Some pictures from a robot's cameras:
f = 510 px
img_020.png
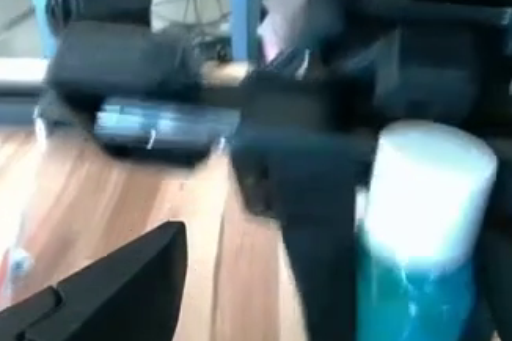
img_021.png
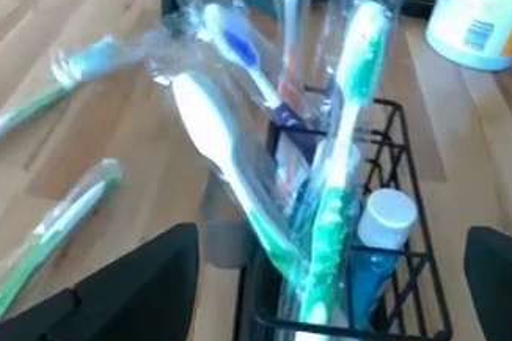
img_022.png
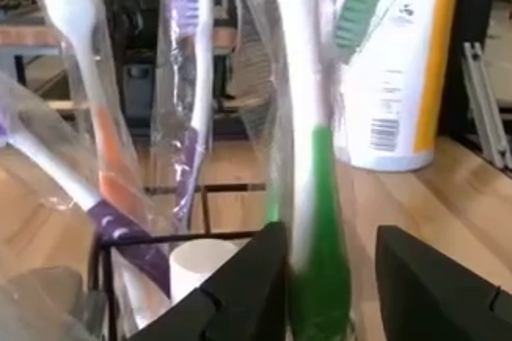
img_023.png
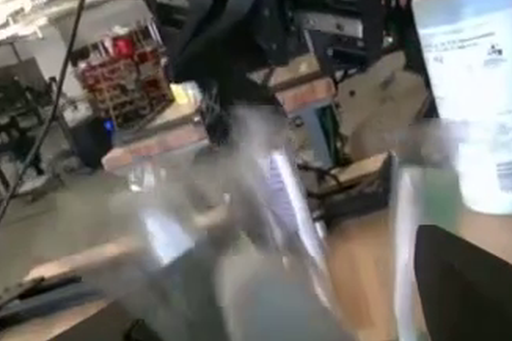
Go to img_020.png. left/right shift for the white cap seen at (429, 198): 17 mm to the right
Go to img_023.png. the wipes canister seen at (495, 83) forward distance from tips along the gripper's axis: 335 mm
